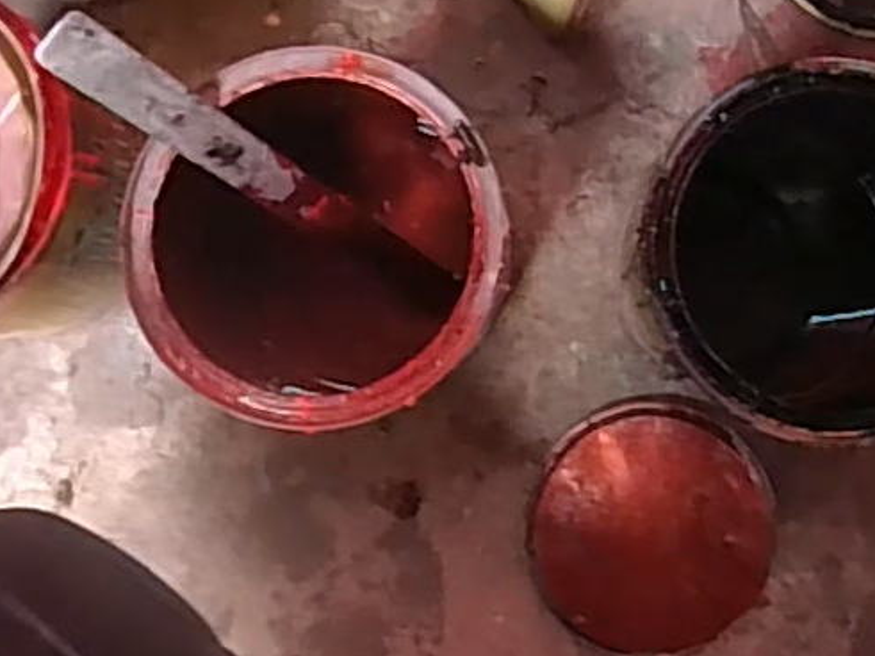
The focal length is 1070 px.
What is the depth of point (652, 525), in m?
0.628
